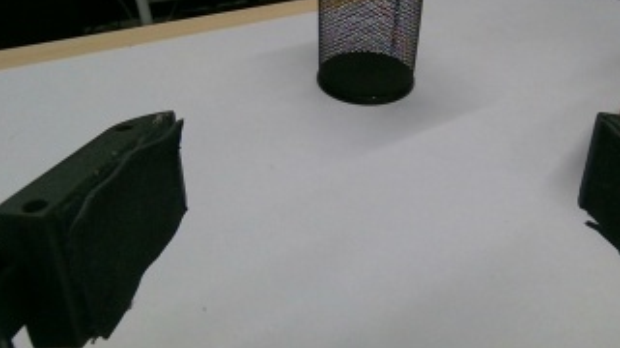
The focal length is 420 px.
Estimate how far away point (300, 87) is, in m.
0.350
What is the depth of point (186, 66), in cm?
37.1
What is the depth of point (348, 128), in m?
0.304
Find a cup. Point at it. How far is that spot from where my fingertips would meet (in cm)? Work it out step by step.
Where the fingertips would meet: pixel (393, 151), depth ≈ 11.2 cm
Cup: pixel (354, 62), depth ≈ 31.2 cm
Forward = object depth - fingertip depth = 31.2 - 11.2 = 20.0 cm
Right of the fingertips ≈ -1.0 cm
Down from the fingertips ≈ -5.4 cm
Straight-line distance = √(forward² + right² + down²) = √(20.0² + (-1.0)² + (-5.4)²) = 20.7 cm
